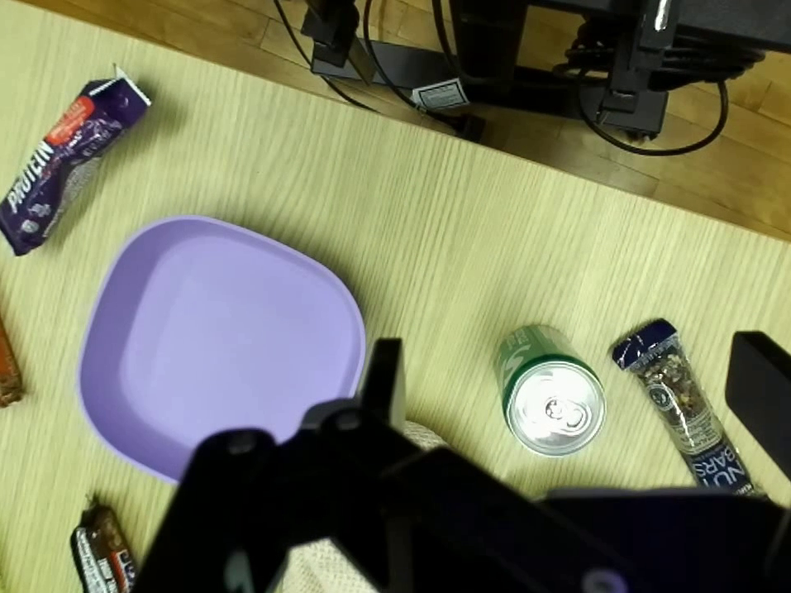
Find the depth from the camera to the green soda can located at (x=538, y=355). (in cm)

Around 33.5 cm.

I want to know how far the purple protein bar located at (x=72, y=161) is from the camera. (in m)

It's 0.395 m away.

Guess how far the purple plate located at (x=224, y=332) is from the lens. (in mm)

About 434 mm from the camera.

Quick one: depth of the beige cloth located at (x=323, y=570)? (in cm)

The depth is 37.8 cm.

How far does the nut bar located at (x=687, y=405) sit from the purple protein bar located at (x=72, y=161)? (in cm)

~43.9 cm

